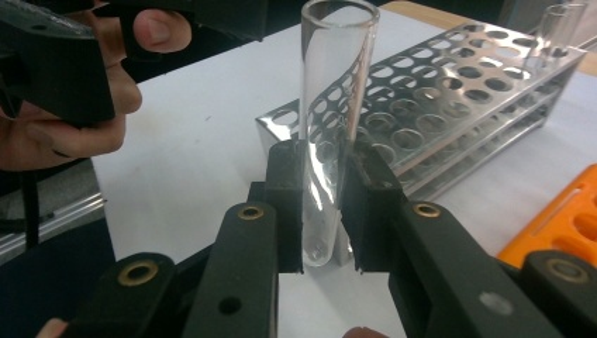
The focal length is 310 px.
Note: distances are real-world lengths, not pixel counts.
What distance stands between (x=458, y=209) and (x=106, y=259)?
319 millimetres

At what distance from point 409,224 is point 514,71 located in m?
0.228

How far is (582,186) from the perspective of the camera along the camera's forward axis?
0.183 m

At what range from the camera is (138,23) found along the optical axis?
14.3 centimetres

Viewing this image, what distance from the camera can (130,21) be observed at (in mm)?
156

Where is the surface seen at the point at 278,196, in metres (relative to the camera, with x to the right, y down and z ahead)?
(-0.005, 0.007, 0.079)

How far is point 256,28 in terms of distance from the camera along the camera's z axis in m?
0.152

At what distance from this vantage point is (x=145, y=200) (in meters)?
0.279

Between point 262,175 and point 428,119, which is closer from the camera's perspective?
point 428,119

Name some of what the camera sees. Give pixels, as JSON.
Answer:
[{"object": "clear glass tube", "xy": [331, 106]}]

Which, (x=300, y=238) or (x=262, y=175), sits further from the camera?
(x=262, y=175)

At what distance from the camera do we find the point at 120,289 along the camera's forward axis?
0.054 metres

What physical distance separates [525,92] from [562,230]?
0.105m

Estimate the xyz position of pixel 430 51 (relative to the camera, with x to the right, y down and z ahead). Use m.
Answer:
(0.115, -0.102, 0.265)

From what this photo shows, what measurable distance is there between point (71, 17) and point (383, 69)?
0.692 feet

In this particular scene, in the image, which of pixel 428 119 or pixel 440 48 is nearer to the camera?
pixel 428 119

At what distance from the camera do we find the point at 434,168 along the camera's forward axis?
21.3cm

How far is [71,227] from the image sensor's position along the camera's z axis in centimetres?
107.4
